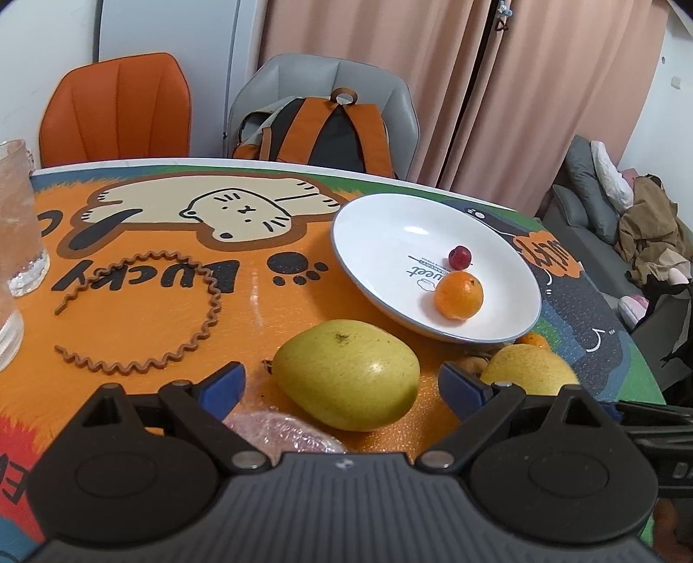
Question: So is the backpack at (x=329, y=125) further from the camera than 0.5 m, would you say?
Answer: Yes

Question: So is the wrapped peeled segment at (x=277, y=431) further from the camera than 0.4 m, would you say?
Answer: No

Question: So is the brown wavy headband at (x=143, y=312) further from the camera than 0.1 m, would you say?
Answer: Yes

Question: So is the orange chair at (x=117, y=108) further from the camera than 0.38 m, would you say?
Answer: Yes

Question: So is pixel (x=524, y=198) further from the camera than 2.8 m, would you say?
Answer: No

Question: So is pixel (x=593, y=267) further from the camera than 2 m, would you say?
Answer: No

